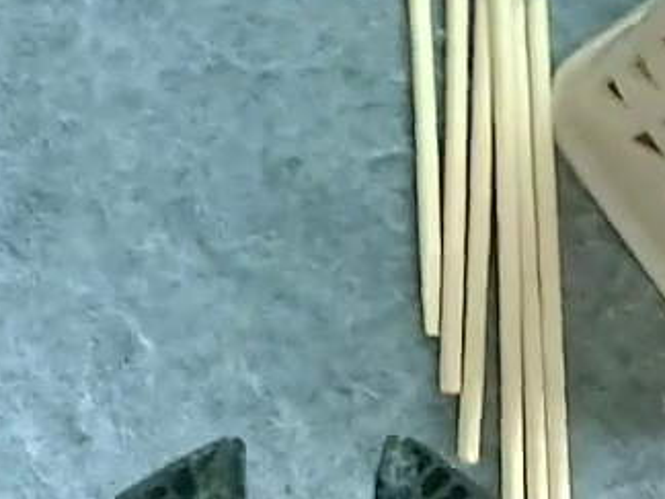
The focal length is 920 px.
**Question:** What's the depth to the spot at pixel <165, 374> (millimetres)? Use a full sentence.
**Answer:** Looking through the camera, the spot at pixel <165, 374> is about 236 millimetres away.

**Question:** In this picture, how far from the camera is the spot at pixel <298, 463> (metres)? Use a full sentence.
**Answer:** The estimated depth of the spot at pixel <298, 463> from the camera is 0.239 metres.

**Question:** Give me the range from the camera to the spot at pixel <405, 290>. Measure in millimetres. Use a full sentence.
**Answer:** The spot at pixel <405, 290> has a depth from the camera of 249 millimetres.

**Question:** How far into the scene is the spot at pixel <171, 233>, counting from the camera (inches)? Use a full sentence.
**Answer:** Seen from the camera, the spot at pixel <171, 233> lies at a depth of 9.5 inches.

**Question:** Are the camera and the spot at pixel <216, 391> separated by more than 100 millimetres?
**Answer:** Yes.

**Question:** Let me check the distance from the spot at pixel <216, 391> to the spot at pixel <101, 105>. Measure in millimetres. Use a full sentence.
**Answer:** A string stretched from the spot at pixel <216, 391> to the spot at pixel <101, 105> would measure 80 millimetres.

